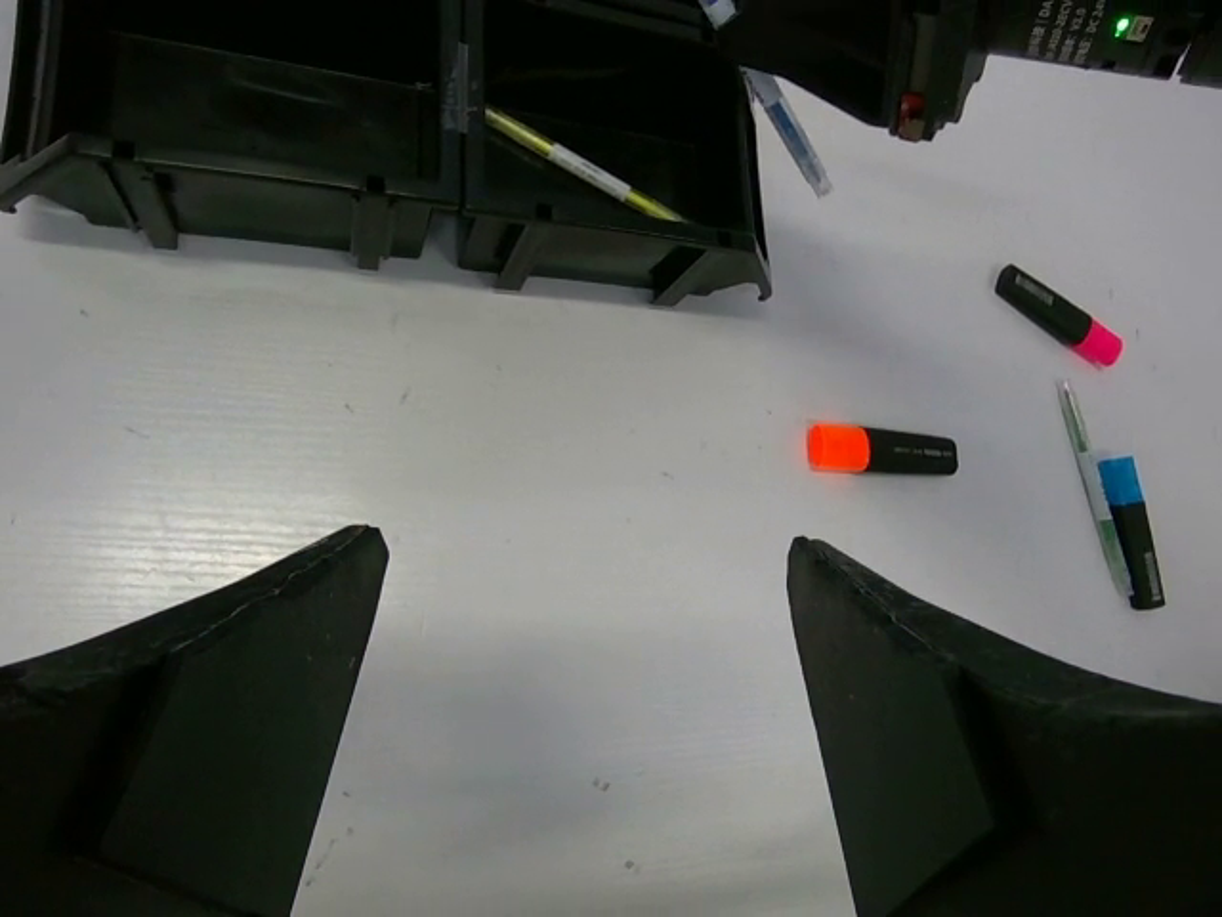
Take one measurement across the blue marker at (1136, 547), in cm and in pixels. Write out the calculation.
True span ≈ 10.3 cm
Edge pixels: (1115, 460), (1151, 608)
Apparent span = √((1151 − 1115)² + (608 − 460)²) = 152 px
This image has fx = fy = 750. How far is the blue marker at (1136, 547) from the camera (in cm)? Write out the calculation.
Distance from the camera = focal length × true span ÷ apparent span = 750 × 10.3 ÷ 152 = 50.8 cm
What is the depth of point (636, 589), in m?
0.390
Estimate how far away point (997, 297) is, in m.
0.523
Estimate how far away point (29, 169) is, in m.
0.280
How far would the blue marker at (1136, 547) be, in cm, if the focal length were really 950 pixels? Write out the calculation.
Distance from the camera = focal length × true span ÷ apparent span = 950 × 10.3 ÷ 152 = 64.4 cm
